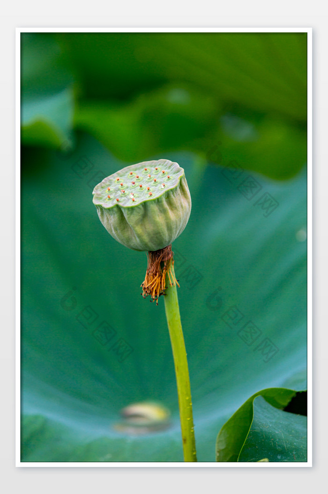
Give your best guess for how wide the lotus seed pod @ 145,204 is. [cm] Maybe 8.6 centimetres.
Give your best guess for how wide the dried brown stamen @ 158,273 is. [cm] Maybe 3.3 centimetres.
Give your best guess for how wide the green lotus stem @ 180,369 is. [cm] Maybe 1.2 centimetres.
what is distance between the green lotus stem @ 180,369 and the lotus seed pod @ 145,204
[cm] Close to 17.9 centimetres.
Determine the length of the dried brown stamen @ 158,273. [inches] Approximately 2.2 inches.
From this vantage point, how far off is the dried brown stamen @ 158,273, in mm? Roughly 575 millimetres from the viewpoint.
